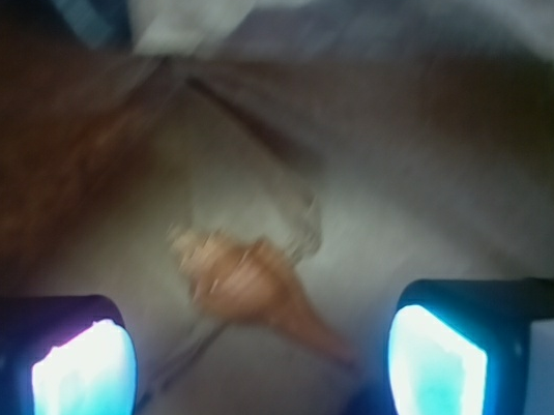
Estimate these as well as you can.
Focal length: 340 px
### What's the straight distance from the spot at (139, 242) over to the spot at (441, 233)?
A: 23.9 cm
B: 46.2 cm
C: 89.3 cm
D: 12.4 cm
D

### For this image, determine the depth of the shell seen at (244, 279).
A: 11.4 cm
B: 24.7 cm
A

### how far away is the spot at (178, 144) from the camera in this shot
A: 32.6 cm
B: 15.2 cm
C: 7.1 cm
B

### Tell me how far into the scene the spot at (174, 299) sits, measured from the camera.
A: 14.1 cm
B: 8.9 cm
A

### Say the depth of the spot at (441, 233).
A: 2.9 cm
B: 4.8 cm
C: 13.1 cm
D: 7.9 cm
C

